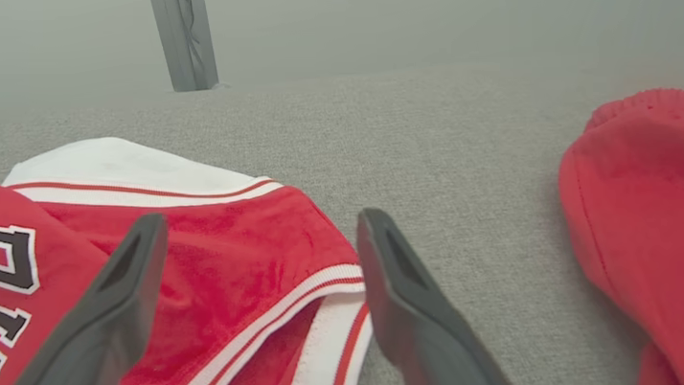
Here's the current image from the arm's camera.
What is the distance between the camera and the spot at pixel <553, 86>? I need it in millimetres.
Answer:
352
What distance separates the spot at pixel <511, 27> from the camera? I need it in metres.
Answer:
0.661
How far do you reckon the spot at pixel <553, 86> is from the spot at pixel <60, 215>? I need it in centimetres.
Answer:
32.3
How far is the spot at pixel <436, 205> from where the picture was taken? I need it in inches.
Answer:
9.8
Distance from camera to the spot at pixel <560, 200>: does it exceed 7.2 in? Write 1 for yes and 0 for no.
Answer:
1
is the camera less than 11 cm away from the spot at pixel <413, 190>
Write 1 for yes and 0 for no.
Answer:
0
